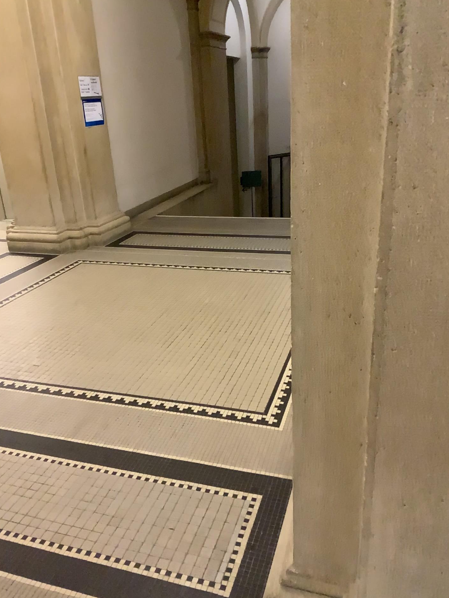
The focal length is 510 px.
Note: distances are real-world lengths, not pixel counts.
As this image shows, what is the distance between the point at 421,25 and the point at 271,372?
7.90ft

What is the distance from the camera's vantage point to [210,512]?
2.01 m

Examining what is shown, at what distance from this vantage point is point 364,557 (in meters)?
1.16

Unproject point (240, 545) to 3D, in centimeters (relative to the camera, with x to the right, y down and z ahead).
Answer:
(6, 90, 185)

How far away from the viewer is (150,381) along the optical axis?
298 centimetres

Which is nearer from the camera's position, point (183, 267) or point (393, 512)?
point (393, 512)

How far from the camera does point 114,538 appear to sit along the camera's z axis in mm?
1915

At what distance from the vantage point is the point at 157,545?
1873 mm

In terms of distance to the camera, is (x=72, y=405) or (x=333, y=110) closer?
(x=333, y=110)

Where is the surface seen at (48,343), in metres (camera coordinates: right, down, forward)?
(-1.23, 0.31, 3.53)

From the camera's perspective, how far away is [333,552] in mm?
1416

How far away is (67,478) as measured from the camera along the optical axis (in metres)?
2.24

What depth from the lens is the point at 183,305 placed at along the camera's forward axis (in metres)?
4.04

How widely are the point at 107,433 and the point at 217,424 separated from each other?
1.79 ft

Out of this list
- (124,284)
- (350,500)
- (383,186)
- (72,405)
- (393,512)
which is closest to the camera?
(383,186)

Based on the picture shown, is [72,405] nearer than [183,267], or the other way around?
[72,405]

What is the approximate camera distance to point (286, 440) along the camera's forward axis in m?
2.36

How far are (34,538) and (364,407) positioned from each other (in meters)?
1.52

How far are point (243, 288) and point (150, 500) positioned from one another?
8.06 ft

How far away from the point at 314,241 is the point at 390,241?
24 centimetres

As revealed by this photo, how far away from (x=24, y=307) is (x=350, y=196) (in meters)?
3.70

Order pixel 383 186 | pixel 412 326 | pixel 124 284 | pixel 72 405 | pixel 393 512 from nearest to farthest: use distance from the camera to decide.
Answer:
pixel 383 186, pixel 412 326, pixel 393 512, pixel 72 405, pixel 124 284

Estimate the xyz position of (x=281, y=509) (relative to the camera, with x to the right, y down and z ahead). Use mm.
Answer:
(223, 828, 1996)
